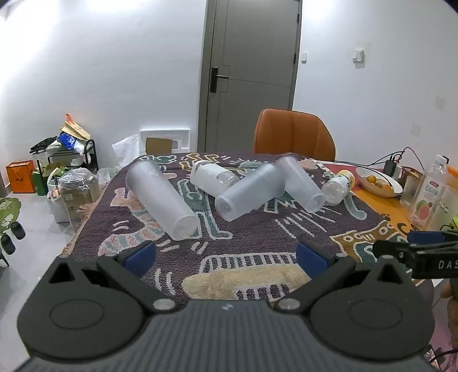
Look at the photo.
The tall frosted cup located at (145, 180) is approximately 0.063 meters in width.
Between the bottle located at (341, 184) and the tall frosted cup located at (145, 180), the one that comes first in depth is the tall frosted cup.
